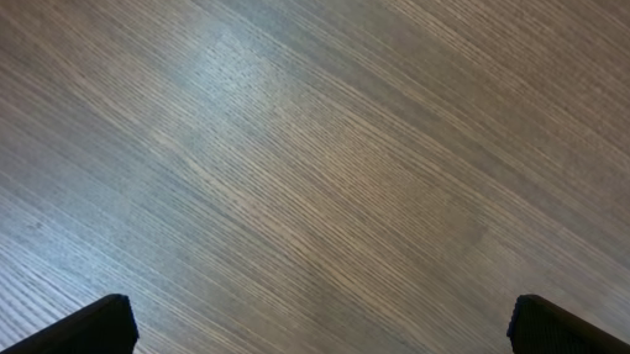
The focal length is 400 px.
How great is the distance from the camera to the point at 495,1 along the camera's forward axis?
272 millimetres

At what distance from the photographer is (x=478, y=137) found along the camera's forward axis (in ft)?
0.919

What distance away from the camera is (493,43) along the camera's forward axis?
27.5 centimetres

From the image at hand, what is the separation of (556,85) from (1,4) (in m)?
0.388

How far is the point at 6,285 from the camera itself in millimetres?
293

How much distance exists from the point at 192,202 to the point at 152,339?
0.106m

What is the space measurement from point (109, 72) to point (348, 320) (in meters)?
0.244

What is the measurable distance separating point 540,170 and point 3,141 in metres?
0.380

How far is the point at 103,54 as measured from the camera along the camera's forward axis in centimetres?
27.8

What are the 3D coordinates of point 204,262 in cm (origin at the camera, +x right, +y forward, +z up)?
(-7.9, 29.0, -6.1)

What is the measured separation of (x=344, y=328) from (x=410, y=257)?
2.82 inches

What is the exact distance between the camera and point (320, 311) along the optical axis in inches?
11.50

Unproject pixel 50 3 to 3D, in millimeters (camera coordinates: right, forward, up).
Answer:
(-181, 276, 119)

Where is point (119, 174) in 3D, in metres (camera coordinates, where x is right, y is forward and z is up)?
(-0.138, 0.285, 0.002)

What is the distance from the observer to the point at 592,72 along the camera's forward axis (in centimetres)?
27.5

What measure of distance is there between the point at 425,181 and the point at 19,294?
11.93 inches

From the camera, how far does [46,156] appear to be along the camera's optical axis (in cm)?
28.5

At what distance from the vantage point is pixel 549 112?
27.8 centimetres
